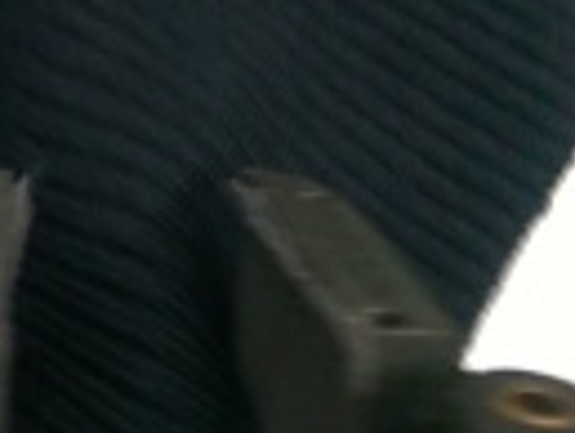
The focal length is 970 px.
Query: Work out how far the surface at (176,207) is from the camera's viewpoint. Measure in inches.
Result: 4.3 inches
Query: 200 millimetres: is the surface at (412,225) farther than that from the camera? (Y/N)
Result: N
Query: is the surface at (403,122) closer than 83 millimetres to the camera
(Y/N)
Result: N
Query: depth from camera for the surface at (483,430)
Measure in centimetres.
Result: 7.2 centimetres
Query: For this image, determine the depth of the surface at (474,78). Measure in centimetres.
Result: 13.4 centimetres
